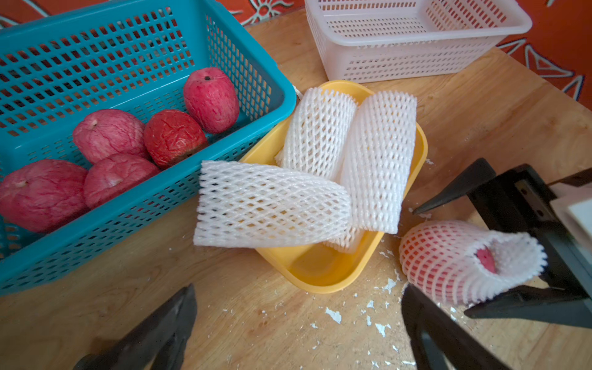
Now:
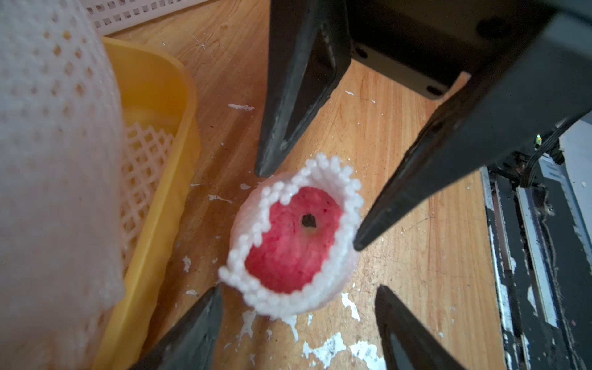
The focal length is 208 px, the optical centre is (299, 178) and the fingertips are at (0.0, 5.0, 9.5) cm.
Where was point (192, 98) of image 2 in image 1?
[425, 152]
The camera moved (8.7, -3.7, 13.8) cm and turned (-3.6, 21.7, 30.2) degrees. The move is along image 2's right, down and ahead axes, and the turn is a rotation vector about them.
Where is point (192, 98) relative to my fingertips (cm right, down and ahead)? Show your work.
Same point in image 1: (425, 152)
Lens distortion: small
Corrected for the turn = (425, 152) rotated by (3.6, -21.7, -30.2) degrees = (309, 108)
Disparity in x = 309 - 192 = 117 px
Pixels from centre = 309 - 299 = 10 px
Depth = (focal length * move right - pixels from centre * move ahead) / disparity = (208 * 8.7 - 10 * 13.8) / 117 = (1809.6 - 138) / 117 = 1671.6 / 117 = 14.3 cm
Right of the camera ≈ -7.4 cm
Down from the camera ≈ -5.2 cm
From the fingertips = (right, down, depth) - fingertips = (-7.4, -5.2, 14.3) - (0.0, 5.0, 9.5) = (-7.4, -10.2, 4.8) cm
Would closing now pinch that exact spot? no
